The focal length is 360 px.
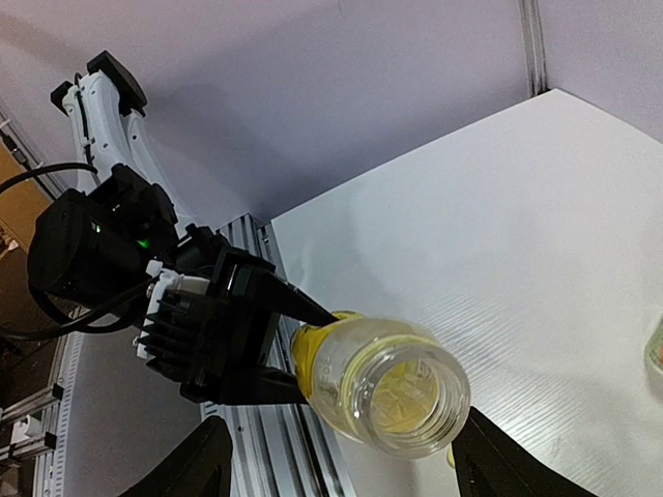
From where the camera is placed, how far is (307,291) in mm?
501

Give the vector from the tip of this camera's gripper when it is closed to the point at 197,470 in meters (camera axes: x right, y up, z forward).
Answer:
(-0.032, -0.001, -0.025)

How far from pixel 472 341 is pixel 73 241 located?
14.75 inches

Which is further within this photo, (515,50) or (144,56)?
(515,50)

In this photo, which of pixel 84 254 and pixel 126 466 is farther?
pixel 126 466

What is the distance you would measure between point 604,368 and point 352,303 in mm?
314

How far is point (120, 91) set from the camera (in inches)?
14.70

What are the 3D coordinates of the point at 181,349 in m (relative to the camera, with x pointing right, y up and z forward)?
(-0.056, -0.039, 0.129)

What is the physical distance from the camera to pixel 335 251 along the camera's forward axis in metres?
0.532

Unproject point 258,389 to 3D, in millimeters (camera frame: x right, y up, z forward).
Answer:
(-38, -82, 195)

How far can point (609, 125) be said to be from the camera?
0.457 meters

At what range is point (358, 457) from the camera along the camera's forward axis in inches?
12.70

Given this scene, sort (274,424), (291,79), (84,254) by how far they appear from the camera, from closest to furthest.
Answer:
1. (84,254)
2. (274,424)
3. (291,79)

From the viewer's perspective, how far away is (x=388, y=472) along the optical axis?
0.301 m

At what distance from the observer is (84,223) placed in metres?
0.173

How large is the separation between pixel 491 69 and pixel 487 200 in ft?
1.189

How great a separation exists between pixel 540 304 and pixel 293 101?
19.42 inches

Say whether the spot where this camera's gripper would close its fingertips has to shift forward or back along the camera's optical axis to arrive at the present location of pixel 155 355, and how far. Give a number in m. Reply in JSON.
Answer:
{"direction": "forward", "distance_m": 0.032}

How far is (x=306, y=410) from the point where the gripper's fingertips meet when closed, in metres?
0.316

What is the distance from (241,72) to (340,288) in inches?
14.89

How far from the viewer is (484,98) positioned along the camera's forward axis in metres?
0.669

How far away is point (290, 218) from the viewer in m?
0.631

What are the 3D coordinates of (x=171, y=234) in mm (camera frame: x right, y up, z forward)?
(-121, 12, 264)

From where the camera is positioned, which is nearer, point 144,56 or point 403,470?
point 403,470

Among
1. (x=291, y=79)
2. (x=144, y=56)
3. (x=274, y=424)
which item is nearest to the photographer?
(x=274, y=424)

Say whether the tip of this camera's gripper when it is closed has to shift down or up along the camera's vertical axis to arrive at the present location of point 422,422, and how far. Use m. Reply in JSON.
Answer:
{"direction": "up", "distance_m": 0.018}
